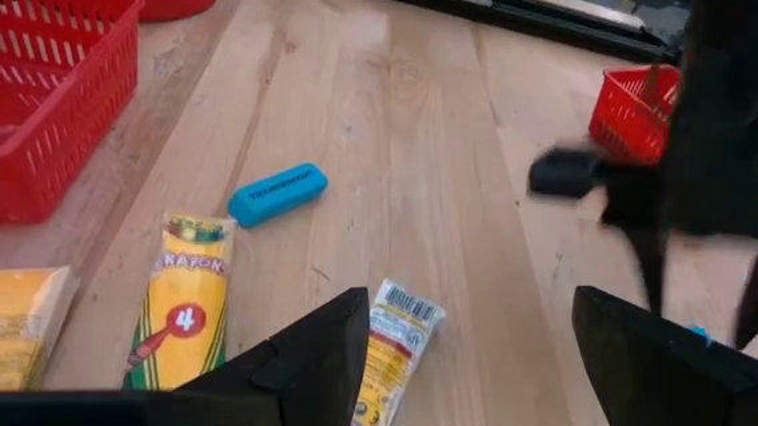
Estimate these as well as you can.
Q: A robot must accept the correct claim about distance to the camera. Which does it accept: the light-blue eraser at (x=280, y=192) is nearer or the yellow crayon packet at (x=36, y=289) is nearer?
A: the yellow crayon packet is nearer
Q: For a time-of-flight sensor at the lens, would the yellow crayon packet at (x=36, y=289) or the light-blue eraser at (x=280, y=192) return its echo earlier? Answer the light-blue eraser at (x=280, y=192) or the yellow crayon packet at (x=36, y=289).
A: the yellow crayon packet
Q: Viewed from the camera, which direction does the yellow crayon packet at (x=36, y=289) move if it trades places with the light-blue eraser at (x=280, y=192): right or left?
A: right
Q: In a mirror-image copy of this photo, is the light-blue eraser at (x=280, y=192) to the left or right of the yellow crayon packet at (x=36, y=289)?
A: left
